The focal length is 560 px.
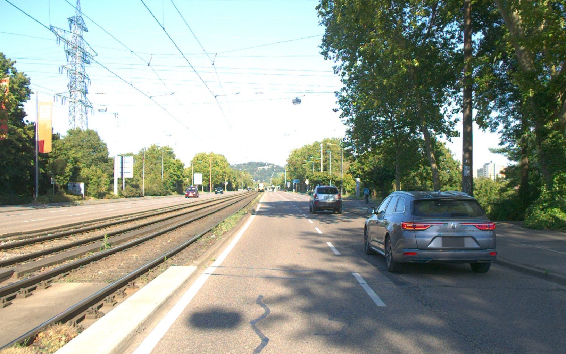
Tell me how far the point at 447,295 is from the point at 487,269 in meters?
1.84

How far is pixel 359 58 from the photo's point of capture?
73.4 ft

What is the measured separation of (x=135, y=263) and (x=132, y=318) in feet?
22.7

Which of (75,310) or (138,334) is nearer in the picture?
(138,334)

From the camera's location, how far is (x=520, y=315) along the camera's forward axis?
22.4 feet

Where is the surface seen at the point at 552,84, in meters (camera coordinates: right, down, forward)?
(8.69, -2.82, 17.89)

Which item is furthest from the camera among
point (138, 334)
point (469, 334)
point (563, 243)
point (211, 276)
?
point (563, 243)

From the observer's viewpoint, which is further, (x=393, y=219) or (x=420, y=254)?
(x=393, y=219)

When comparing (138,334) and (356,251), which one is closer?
(138,334)

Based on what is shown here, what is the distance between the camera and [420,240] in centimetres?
882

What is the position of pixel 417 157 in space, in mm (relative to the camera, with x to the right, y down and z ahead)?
(10518, -1475, 43489)

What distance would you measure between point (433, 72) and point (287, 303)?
26974mm

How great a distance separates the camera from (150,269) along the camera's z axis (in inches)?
419

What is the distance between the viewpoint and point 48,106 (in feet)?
173

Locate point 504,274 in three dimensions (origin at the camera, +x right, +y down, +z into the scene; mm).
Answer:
(3786, 1596, 9472)

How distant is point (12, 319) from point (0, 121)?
1267 inches

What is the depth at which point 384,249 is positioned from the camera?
11.1 m

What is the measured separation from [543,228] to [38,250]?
15.4 metres

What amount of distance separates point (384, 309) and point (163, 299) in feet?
9.19

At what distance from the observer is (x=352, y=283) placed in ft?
29.8

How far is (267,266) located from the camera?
11.2 m

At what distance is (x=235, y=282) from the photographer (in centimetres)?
902

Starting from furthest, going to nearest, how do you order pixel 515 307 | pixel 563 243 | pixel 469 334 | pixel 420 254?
pixel 563 243, pixel 420 254, pixel 515 307, pixel 469 334
